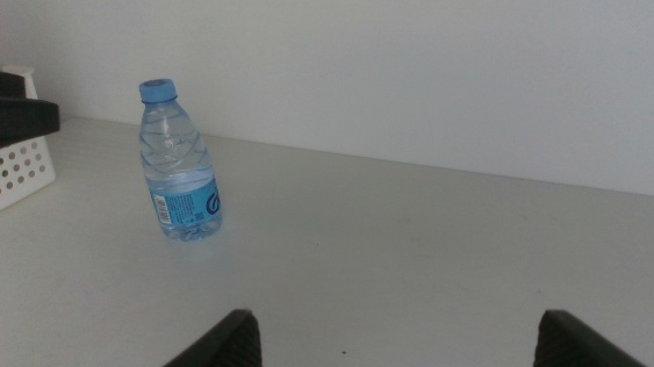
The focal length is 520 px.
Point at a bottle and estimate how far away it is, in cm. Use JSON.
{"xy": [180, 158], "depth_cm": 51.9}
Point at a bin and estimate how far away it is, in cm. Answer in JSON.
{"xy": [26, 170], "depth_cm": 65.0}
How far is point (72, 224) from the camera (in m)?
0.601
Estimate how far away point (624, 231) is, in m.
0.564
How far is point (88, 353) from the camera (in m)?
0.423
